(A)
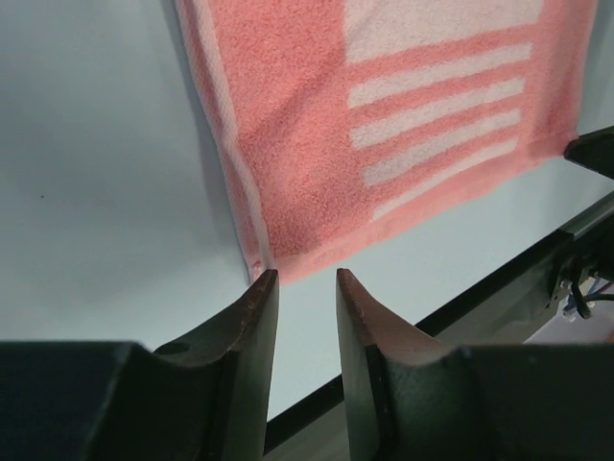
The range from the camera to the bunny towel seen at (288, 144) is 15.2 cm.
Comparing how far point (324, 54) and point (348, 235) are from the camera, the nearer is point (324, 54).
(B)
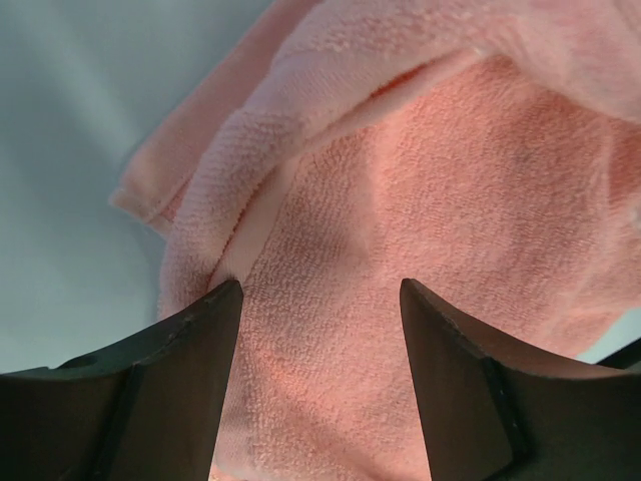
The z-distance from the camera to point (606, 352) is 29.0 cm.
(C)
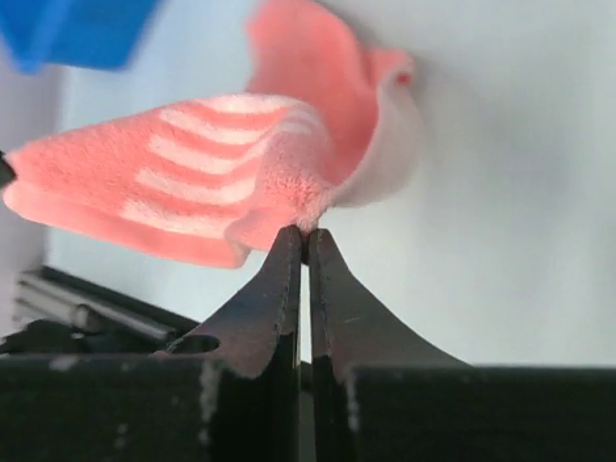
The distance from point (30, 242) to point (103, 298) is 23.2 cm.
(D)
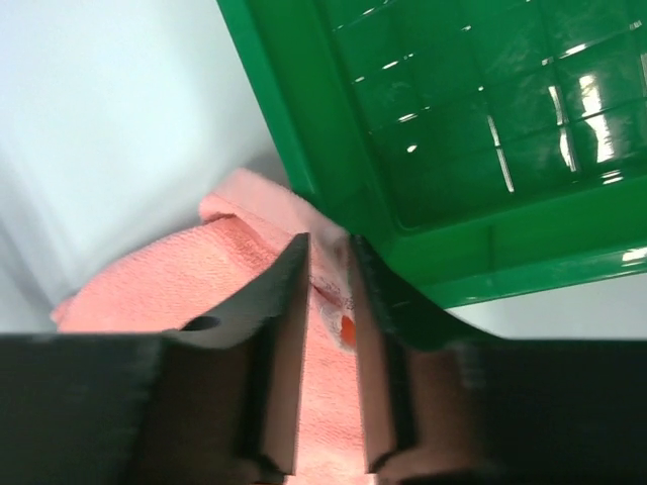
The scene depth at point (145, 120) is 27.0 cm.
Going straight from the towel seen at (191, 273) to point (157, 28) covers 16.2 cm.
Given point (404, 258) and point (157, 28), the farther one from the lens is point (157, 28).
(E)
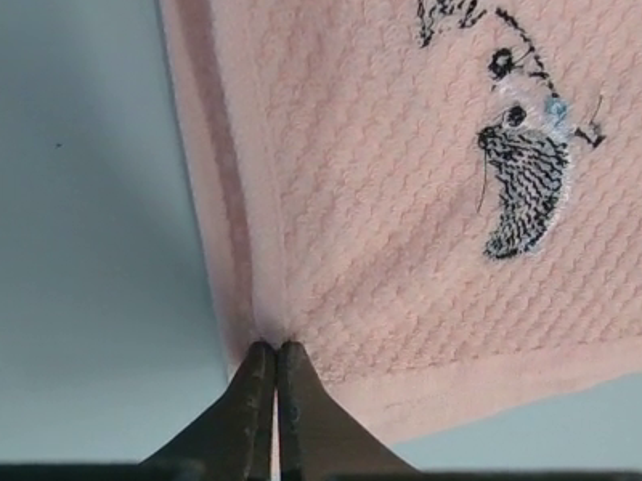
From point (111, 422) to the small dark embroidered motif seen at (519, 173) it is 11.4 cm.
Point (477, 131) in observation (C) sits 42.0 cm from the camera.
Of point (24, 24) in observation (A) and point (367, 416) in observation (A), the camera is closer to point (367, 416) in observation (A).
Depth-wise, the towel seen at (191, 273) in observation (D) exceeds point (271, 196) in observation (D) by 9.1 cm.
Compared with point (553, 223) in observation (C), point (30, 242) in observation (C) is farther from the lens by 43.1 cm.
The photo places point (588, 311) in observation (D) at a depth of 18.8 cm.
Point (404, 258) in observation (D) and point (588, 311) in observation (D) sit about 9.1 cm from each other.
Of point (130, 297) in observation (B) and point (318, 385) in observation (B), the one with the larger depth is point (318, 385) in observation (B).
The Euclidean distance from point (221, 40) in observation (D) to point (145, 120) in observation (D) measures 8.0 cm.
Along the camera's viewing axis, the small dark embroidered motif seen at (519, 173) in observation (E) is 14.9 cm out.
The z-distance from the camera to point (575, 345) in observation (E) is 18.2 cm.
